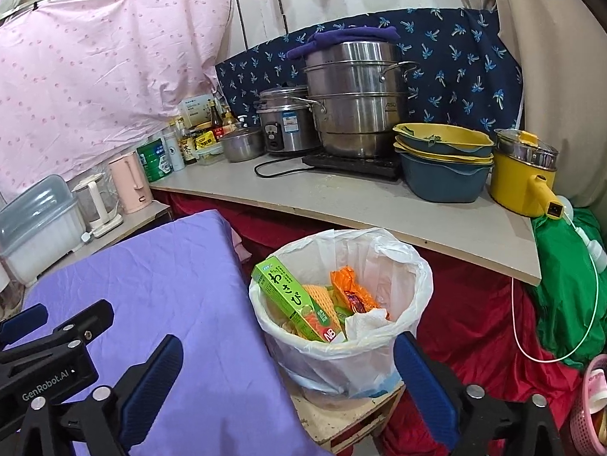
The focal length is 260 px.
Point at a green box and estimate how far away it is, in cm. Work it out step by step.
Pixel: (276, 282)
Edges: (283, 312), (306, 292)
Size in the image = √((306 − 283)² + (312 − 292)²) = 30 px
Real size ≈ 4.2 cm
Distance = focal length × real size / size in the image = 260 × 4.2 / 30 = 36.4 cm
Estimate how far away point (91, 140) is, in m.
0.813
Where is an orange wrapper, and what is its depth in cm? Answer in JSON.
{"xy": [354, 296], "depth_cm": 43.5}
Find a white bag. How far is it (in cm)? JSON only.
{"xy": [359, 368], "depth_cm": 29.5}
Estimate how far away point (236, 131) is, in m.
0.935
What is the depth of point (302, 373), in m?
0.350
